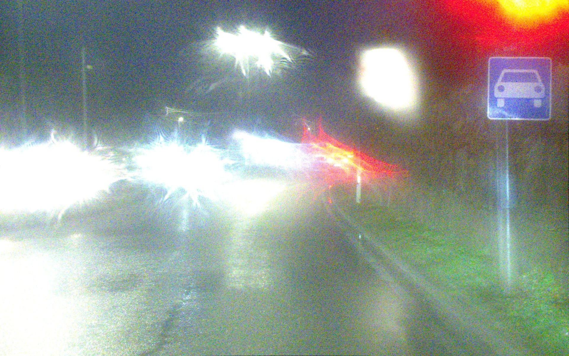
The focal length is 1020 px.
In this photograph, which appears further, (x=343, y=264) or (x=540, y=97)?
(x=343, y=264)

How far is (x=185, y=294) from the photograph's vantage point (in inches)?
443

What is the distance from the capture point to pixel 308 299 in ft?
35.6

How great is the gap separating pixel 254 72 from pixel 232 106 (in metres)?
2.75

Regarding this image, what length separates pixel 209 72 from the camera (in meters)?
70.2

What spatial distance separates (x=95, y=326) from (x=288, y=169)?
61.7 metres

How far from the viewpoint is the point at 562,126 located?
38.4 feet

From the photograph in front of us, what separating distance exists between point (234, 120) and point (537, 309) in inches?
2434

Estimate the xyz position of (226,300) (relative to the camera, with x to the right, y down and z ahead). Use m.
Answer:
(-0.59, 1.33, 10.81)

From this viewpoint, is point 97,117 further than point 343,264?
Yes

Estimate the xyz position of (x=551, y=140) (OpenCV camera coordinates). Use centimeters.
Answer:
(310, -39, 1170)

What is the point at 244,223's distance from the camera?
70.5 m

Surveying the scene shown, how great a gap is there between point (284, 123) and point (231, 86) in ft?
14.8

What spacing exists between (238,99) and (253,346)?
62.6 m

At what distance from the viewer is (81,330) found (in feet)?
29.1

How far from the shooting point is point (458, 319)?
32.0ft

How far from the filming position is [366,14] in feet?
79.5

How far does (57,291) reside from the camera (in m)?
11.3

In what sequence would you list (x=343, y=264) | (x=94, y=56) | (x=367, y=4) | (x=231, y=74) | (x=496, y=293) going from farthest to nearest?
(x=231, y=74) → (x=94, y=56) → (x=367, y=4) → (x=343, y=264) → (x=496, y=293)

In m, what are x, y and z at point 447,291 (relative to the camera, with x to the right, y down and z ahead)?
(1.77, 1.25, 10.86)

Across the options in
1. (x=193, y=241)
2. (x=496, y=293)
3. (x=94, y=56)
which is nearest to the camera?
(x=496, y=293)

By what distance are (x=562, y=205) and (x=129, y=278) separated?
5.58 m

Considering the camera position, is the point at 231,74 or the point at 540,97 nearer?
the point at 540,97
